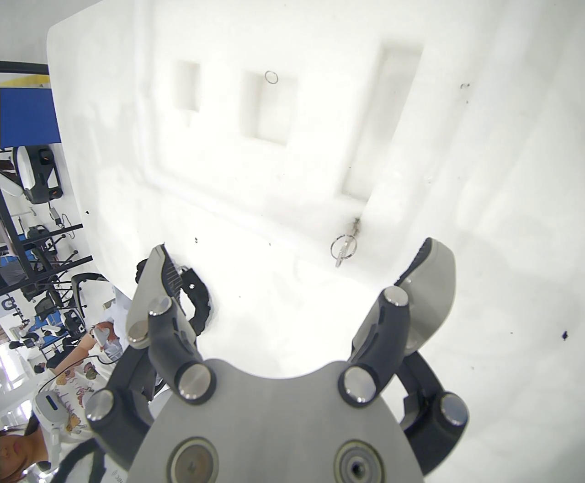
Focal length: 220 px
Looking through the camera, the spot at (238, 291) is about 32 centimeters away.
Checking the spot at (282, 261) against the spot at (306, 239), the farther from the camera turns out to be the spot at (282, 261).
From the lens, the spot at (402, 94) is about 12 centimeters away.
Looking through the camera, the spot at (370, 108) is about 13 centimeters away.
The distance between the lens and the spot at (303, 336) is 28 centimeters.
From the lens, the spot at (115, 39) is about 27 centimeters away.
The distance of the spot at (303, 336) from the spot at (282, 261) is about 11 centimeters.
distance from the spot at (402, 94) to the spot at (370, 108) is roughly 2 centimeters
